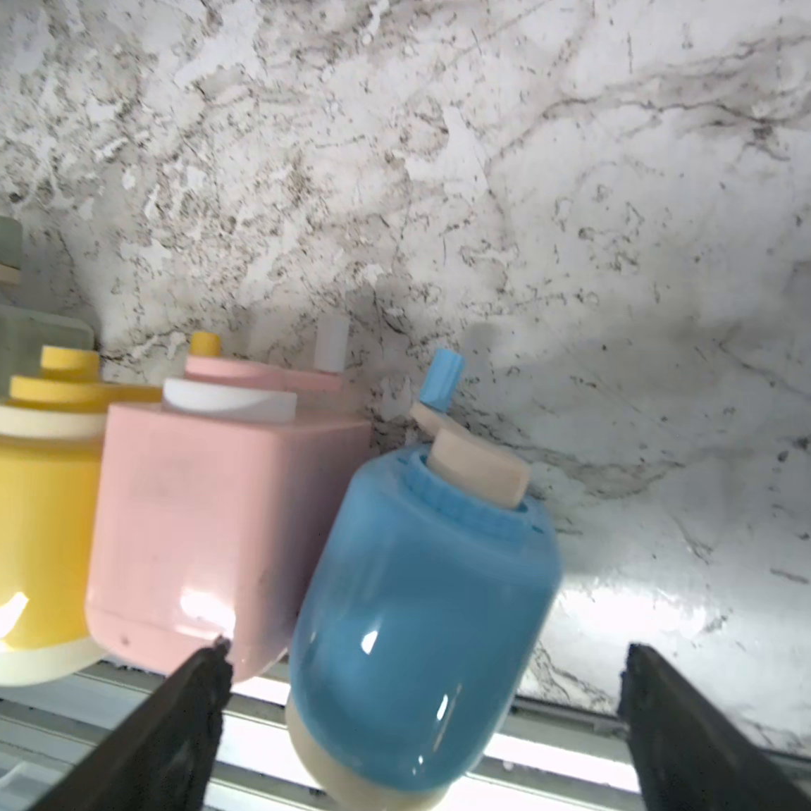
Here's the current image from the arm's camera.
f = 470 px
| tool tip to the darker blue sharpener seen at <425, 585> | 1.7 centimetres |
